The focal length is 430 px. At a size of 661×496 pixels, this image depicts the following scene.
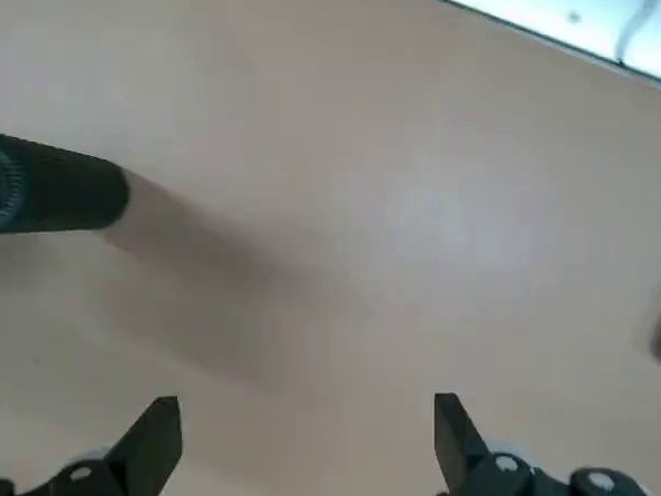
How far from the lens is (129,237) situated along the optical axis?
1.875 ft

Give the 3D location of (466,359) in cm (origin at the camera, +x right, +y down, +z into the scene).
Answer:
(17.9, 14.6, 56.4)

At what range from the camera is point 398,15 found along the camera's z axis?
0.538 meters

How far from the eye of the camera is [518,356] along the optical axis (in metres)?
0.561

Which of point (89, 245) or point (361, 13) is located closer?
point (361, 13)

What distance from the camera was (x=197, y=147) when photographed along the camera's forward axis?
560mm

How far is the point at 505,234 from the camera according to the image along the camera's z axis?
55.2 centimetres

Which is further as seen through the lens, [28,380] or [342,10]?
[28,380]

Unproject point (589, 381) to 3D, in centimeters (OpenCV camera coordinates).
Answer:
(34.0, 17.6, 56.0)

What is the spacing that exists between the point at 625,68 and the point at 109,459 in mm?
659

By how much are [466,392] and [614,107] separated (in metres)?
0.411

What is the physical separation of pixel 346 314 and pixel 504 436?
0.266 m

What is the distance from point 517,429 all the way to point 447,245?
0.863 feet

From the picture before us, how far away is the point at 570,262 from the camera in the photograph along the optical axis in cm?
55.1

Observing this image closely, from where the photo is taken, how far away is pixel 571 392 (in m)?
0.561

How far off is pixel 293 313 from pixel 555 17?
0.499 metres

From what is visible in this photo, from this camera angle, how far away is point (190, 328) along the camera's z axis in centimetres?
57.6

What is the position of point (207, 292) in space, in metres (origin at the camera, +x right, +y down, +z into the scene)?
(-0.162, 0.059, 0.572)

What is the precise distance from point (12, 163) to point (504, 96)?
0.539 metres

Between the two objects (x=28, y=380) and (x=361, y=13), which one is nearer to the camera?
(x=361, y=13)

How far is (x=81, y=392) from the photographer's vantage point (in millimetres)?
586
